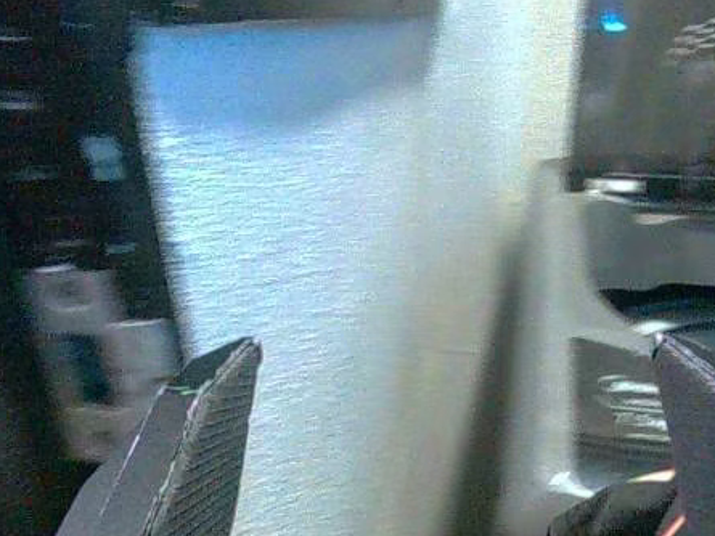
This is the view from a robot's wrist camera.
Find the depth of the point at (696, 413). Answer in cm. 9.4
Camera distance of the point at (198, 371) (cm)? 9.5
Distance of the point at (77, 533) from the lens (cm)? 6.8
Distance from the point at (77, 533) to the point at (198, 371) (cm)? 3.0
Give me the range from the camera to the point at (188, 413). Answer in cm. 8.4
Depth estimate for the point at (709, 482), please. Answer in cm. 8.8
